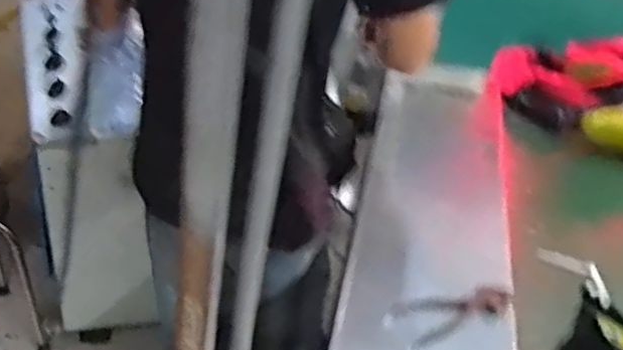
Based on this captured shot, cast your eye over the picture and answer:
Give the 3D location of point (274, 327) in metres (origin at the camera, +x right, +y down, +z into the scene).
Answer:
(-0.069, 0.279, 1.202)

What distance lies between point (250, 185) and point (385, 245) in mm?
620

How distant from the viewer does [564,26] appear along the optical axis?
5.783ft

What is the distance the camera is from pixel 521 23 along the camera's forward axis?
1.772 meters

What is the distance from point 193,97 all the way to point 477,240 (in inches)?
30.51

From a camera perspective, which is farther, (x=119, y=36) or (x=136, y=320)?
(x=136, y=320)

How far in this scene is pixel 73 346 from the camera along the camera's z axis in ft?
5.774

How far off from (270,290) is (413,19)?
18.80 inches

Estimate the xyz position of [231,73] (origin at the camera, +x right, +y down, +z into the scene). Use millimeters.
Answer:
(-54, -66, 442)

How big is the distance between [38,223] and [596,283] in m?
1.194

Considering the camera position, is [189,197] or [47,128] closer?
[189,197]

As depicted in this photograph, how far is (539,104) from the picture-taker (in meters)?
1.521

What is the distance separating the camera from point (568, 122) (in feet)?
4.784

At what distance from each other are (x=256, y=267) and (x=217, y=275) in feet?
0.109

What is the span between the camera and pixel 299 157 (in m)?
0.962

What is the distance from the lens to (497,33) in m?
1.792

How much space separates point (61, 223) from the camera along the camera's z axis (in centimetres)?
152.5

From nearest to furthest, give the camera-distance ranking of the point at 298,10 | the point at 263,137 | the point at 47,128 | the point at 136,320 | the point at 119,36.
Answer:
the point at 298,10
the point at 263,137
the point at 119,36
the point at 47,128
the point at 136,320

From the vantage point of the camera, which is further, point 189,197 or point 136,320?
point 136,320

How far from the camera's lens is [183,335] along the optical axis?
1.843 ft

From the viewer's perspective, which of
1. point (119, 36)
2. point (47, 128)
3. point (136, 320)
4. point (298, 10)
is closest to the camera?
point (298, 10)

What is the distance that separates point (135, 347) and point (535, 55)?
1.269 metres

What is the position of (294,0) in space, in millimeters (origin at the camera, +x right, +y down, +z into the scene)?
(-13, -104, 420)
